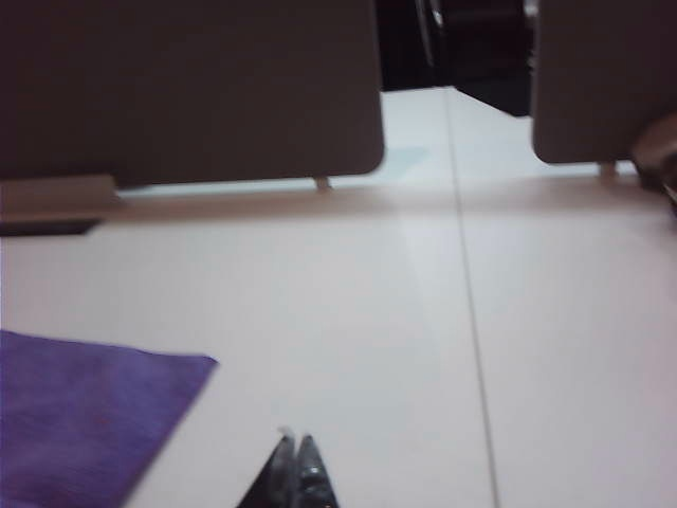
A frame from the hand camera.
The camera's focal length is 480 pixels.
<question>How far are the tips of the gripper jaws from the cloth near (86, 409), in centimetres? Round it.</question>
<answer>34</answer>
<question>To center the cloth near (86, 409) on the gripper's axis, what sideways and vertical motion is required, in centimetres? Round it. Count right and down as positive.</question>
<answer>[-19, 21]</answer>
